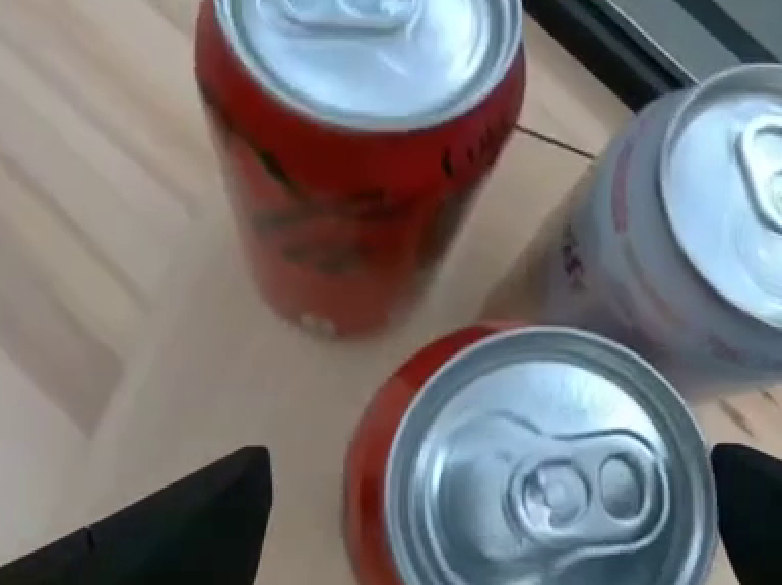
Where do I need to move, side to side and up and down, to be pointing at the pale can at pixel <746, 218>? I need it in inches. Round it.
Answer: right by 2, up by 1
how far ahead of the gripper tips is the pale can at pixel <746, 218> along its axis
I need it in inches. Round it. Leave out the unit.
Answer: 1
